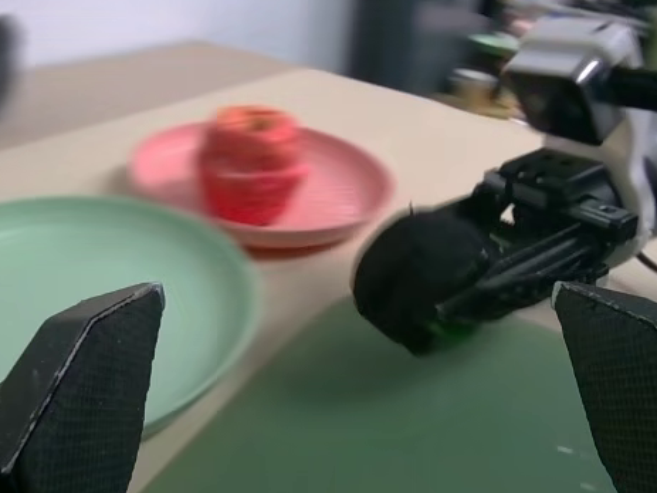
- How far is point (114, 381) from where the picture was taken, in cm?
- It's roughly 7.6 centimetres from the lens.
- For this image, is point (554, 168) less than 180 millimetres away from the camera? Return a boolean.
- false
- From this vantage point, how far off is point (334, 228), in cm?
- Maybe 35.8 centimetres.
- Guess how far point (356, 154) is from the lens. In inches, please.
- Roughly 18.4 inches.
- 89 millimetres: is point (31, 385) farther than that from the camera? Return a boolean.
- false
